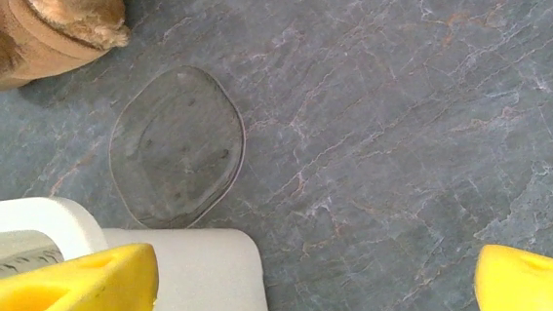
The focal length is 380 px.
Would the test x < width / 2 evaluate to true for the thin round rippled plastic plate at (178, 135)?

Yes

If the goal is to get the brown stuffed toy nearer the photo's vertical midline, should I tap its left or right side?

Left

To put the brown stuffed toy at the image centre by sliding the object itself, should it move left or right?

Right

